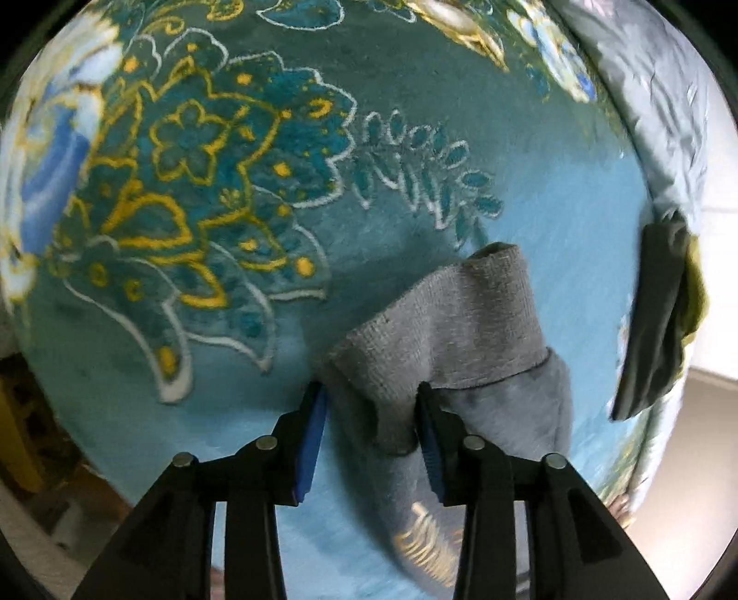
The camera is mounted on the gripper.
- how about pixel (450,388), is it farther than 6 cm from the camera
- yes
- For this image, determine the depth of pixel (237,532). Roughly is fine.
- 4 cm
- Please tell me the depth of pixel (549,219) as seen from the camera. Roughly is fine.
- 15 cm
- Which has the lower depth value, pixel (582,273) or pixel (470,453)?
- pixel (470,453)
